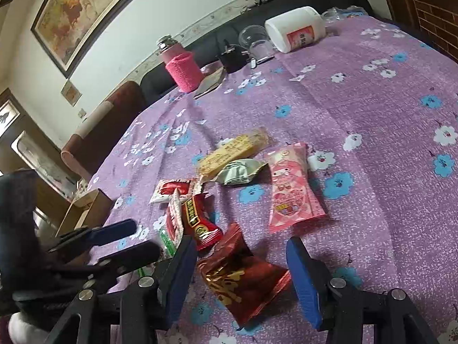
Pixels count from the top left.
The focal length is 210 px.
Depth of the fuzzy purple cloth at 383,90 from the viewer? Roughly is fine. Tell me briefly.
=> Somewhere near 0.18 m.
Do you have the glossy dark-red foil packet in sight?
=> Yes.
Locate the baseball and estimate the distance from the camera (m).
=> I don't see any baseball in this image.
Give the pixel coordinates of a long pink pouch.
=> 294,184
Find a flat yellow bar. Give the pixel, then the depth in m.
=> 233,153, 0.23 m
